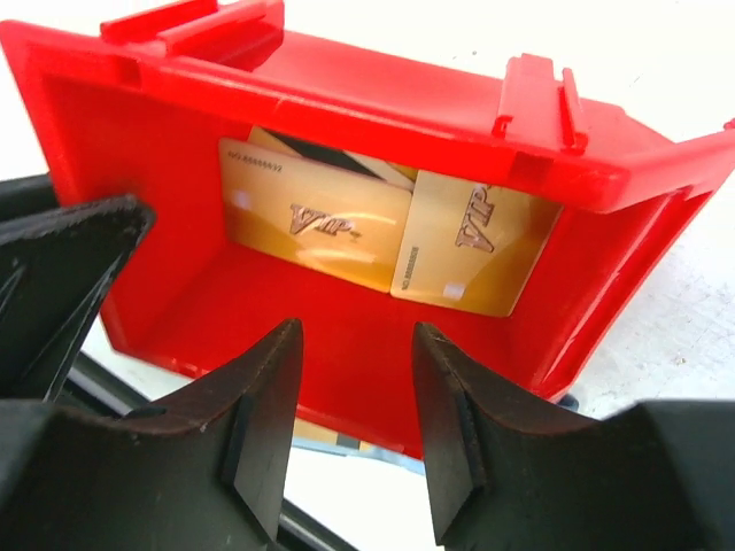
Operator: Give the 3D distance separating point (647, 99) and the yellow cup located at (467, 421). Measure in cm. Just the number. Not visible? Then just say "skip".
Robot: skip
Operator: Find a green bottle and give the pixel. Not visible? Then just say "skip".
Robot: skip
